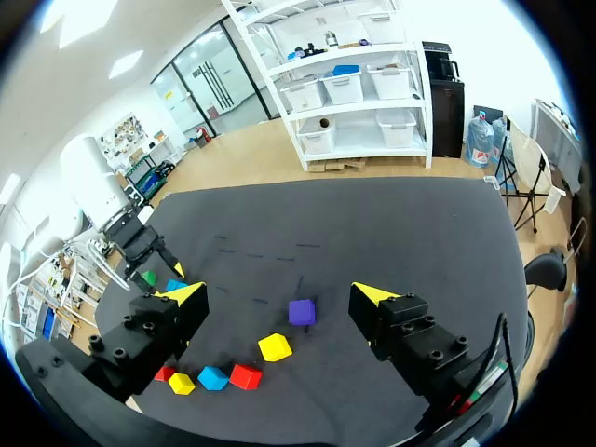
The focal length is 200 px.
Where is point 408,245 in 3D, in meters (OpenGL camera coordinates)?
(0.191, -0.044, -0.263)

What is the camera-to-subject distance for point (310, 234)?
359 millimetres

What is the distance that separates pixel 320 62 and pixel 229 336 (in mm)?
1908

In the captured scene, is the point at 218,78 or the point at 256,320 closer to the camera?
the point at 256,320

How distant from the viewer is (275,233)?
1.298 ft

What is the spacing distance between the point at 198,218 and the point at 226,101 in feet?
11.990

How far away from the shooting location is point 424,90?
84.3cm

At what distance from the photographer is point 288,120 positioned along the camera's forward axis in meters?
1.452

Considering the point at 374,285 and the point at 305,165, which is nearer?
the point at 374,285

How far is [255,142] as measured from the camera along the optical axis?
292.6 cm

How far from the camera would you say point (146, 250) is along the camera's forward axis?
0.953 ft

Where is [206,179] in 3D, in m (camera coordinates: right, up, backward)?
(-1.175, 0.562, -2.716)

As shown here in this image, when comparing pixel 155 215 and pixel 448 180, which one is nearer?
pixel 448 180

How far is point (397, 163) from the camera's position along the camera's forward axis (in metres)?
1.412

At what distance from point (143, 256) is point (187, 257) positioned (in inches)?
6.71

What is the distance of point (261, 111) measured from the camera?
3.273 m

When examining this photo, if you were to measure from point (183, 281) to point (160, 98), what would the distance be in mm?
4911

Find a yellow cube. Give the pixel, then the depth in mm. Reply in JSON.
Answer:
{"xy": [275, 347], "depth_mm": 212}

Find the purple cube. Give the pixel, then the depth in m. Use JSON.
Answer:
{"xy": [300, 312], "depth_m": 0.235}
